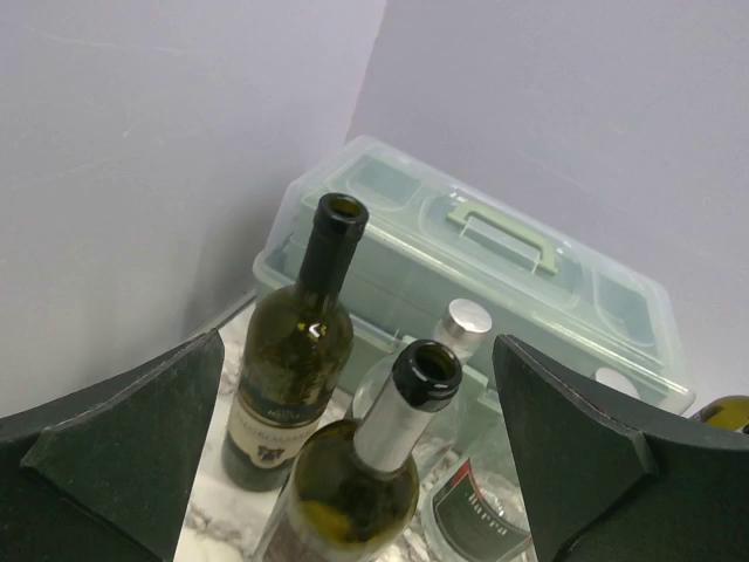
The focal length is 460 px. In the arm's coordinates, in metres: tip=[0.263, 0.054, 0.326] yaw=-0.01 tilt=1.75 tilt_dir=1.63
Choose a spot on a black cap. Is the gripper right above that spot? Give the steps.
Black cap: pixel (427, 371)
Going straight down, the gripper lands at: (285, 497)
Error right in the picture ≈ 0.040 m
Error up in the picture ≈ 0.023 m
Picture right, in the arm's axes = (cos(yaw), sin(yaw)) = (cos(-0.01), sin(-0.01)) = (1.000, -0.010)
Picture up, in the arm's axes = (-sin(yaw), cos(yaw)) = (0.010, 1.000)
Move = error right · picture right + error up · picture up = 0.040 · (1.000, -0.010) + 0.023 · (0.010, 1.000) = (0.040, 0.023) m
Goal = tip + move = (0.263, 0.054) + (0.040, 0.023) = (0.303, 0.077) m
Distance to move = √(0.040² + 0.023²) = 0.046 m
Lined up (within 0.02 m)? 0.046 ≥ 0.02, so no
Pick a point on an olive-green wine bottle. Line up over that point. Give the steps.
Olive-green wine bottle: pixel (300, 334)
Going straight down, the gripper lands at: (285, 497)
Error right in the picture ≈ -0.006 m (measured in the arm's xy plane; from this camera angle, the point appears right of the landing spot)
Error up in the picture ≈ 0.109 m
Picture right, in the arm's axes = (cos(yaw), sin(yaw)) = (cos(-0.01), sin(-0.01)) = (1.000, -0.010)
Picture up, in the arm's axes = (-sin(yaw), cos(yaw)) = (0.010, 1.000)
Move = error right · picture right + error up · picture up = -0.006 · (1.000, -0.010) + 0.109 · (0.010, 1.000) = (-0.005, 0.109) m
Goal = tip + move = (0.263, 0.054) + (-0.005, 0.109) = (0.258, 0.163) m
Distance to move = √((-0.005)² + 0.109²) = 0.109 m
Lined up before moving (within 0.02 m)? 0.109 ≥ 0.02, so no
